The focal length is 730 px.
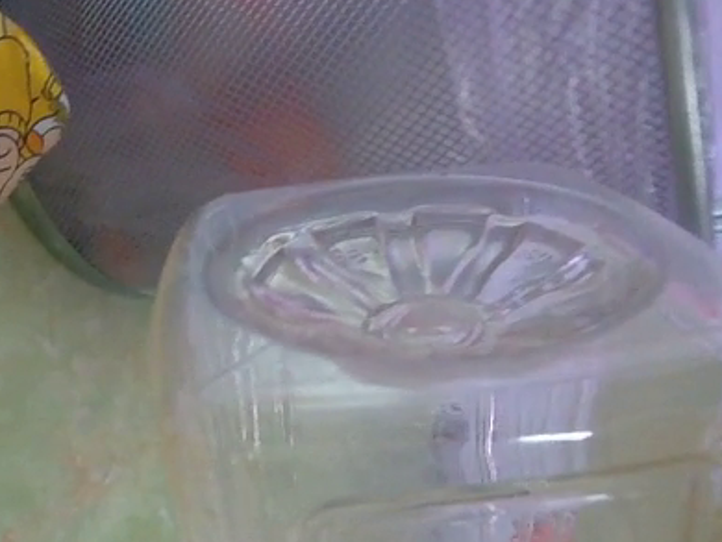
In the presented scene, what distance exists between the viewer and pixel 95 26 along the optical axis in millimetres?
278

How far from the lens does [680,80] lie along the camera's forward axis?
0.197m

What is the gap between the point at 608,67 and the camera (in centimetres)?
20.2

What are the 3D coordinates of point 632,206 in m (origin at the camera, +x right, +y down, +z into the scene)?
(0.081, -0.019, 0.228)

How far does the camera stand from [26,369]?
324 millimetres

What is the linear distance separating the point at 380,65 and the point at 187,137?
8.4 cm

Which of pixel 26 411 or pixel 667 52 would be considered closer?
pixel 667 52

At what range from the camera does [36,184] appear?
0.314 metres

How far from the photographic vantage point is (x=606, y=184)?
0.224 m

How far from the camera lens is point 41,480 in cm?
32.5

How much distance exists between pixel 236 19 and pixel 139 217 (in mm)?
101

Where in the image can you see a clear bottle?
(469, 439)

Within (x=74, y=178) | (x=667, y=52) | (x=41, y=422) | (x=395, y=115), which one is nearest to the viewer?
(x=667, y=52)

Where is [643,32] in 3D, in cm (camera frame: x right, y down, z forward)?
(7.2, -6.2, 19.5)

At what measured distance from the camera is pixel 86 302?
0.362m

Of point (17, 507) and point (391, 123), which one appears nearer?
point (391, 123)

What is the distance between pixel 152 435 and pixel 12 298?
0.120m

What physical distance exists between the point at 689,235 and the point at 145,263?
22.9cm
